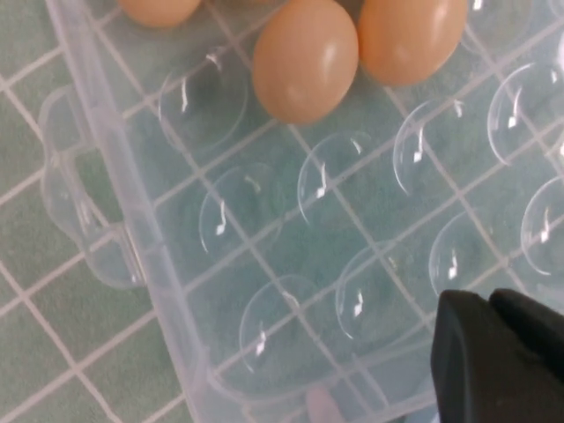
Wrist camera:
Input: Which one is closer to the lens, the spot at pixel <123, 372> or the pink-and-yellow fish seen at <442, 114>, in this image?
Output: Can't see any pink-and-yellow fish
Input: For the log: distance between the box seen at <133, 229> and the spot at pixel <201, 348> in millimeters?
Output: About 66 millimetres
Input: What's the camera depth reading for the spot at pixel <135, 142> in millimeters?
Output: About 257 millimetres
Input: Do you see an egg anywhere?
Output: Yep
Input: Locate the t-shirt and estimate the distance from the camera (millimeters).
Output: Not in frame
